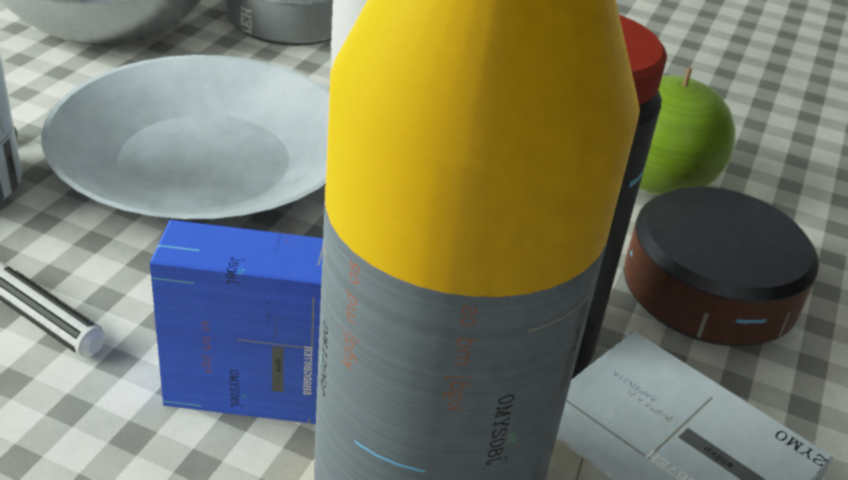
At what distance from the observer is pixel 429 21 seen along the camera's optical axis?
0.701 ft

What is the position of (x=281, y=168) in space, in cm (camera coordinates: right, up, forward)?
(-7.5, 3.8, 53.2)

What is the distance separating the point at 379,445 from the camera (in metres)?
0.279

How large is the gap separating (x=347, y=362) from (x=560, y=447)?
5.08 inches

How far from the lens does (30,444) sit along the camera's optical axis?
37.9 centimetres

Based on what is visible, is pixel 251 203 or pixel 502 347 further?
pixel 251 203

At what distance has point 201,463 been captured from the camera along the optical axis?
0.379 m

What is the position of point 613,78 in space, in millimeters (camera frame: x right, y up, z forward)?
(43, 36, 226)

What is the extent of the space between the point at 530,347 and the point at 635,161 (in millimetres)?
132

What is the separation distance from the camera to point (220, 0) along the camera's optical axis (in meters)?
0.693

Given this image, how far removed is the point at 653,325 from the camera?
18.35 inches

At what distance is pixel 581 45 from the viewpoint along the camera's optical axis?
0.216m

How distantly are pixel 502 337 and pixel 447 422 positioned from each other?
0.032 meters

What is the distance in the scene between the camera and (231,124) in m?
0.562

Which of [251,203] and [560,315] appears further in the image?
[251,203]

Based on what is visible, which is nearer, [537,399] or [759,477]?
[537,399]

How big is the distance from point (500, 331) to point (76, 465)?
20.4 cm

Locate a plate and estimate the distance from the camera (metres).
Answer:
(191, 136), 0.548 metres
